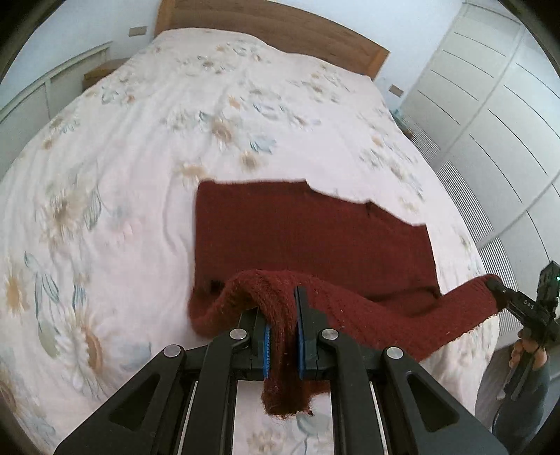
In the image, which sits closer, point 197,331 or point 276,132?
point 197,331

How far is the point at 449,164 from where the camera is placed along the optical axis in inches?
49.02

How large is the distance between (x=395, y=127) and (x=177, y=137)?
1.270 meters

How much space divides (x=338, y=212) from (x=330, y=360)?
0.386m

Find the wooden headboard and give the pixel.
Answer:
(280, 25)

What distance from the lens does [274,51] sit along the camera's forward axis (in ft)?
3.144

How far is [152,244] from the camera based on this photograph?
0.266 metres

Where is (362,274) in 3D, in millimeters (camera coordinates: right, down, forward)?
(143, 70, 361)

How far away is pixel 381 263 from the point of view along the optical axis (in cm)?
39.2

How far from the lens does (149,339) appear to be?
203 mm

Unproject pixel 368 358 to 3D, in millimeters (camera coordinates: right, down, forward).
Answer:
(31, 44, 64)

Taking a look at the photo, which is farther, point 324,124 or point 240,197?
point 324,124

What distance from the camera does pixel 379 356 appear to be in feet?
0.209

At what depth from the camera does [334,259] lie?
0.360 m

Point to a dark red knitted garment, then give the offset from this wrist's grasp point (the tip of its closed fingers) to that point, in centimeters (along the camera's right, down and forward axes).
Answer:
(308, 238), offset (4.4, -3.0, 23.4)

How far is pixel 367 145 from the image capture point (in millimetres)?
725

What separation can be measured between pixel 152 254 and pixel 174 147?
248mm

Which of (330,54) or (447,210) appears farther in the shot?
(330,54)

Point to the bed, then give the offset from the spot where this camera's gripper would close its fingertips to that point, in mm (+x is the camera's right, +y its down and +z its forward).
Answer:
(139, 157), offset (-282, -189, 204)

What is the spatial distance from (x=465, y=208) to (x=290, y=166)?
4.818 ft
